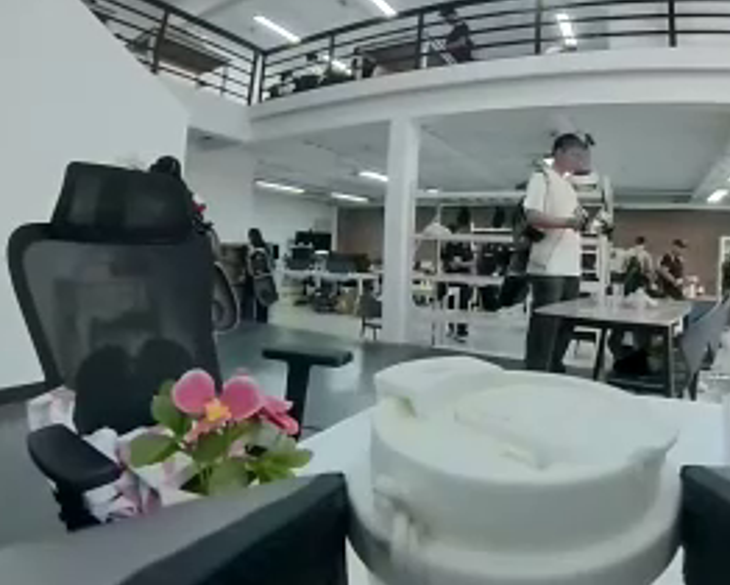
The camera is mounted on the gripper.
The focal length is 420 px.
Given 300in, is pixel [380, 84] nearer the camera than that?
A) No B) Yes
B
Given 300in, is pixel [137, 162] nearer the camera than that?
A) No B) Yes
B
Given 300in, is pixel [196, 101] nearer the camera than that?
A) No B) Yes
B
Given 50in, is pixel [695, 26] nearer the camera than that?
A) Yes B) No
B
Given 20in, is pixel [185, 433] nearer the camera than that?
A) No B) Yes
B
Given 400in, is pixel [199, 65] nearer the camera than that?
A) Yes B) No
A
